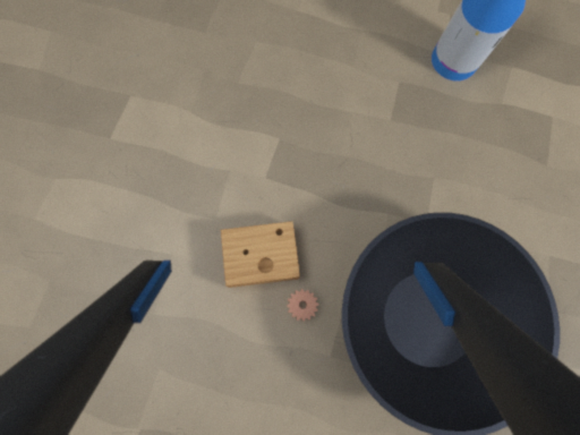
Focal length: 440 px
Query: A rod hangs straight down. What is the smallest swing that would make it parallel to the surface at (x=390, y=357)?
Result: 42°
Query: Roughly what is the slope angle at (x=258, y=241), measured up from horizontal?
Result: 0°
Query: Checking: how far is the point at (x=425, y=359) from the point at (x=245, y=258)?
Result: 18 centimetres
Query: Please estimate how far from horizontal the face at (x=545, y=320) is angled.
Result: 56°
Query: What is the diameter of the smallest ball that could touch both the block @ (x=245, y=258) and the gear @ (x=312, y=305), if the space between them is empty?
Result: 1 centimetre
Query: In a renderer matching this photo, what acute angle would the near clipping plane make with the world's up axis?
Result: 77°
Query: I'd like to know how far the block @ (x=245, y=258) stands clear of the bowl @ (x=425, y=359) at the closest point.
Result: 5 centimetres
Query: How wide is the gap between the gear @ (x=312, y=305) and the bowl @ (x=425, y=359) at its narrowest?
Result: 4 centimetres
